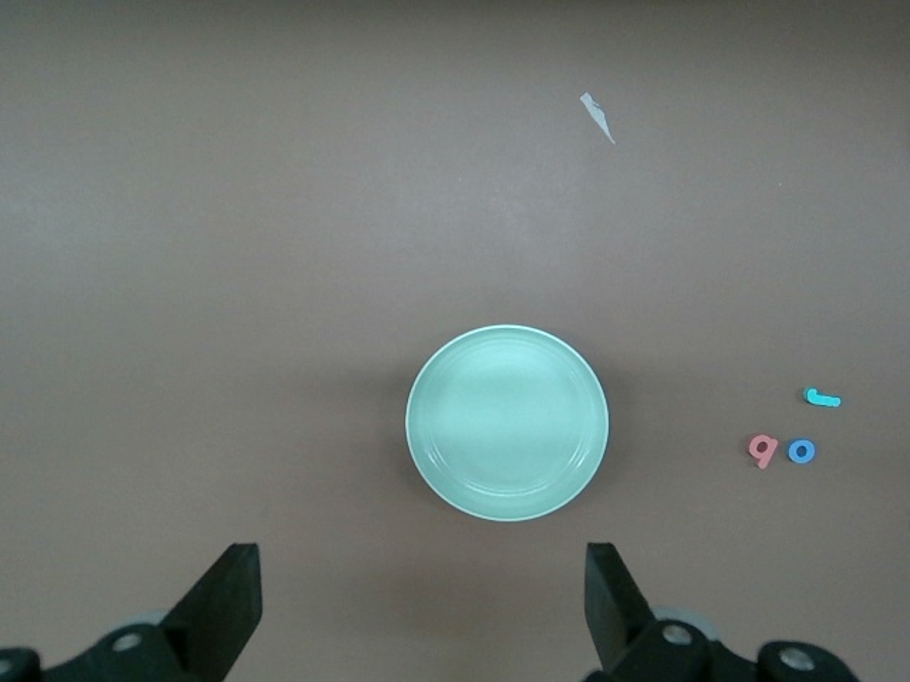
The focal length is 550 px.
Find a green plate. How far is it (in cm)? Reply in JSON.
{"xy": [506, 422], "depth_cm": 56.1}
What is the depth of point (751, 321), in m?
0.535
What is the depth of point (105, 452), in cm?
60.0
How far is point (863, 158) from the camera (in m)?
0.509
